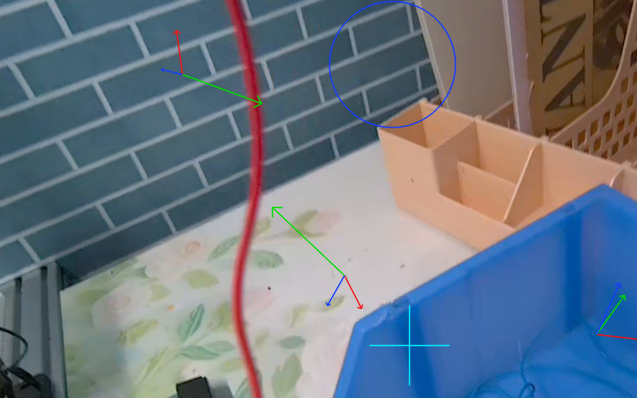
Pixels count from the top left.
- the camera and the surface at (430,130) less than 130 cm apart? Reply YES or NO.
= YES
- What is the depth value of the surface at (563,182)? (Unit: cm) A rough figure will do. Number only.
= 45
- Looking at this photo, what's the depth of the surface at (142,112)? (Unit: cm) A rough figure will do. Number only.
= 69
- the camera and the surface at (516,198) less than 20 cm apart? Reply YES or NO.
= NO
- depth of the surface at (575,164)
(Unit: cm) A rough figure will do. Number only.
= 43
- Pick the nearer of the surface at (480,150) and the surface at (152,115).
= surface at (480,150)
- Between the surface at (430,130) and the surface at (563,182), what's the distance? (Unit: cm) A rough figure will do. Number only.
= 17
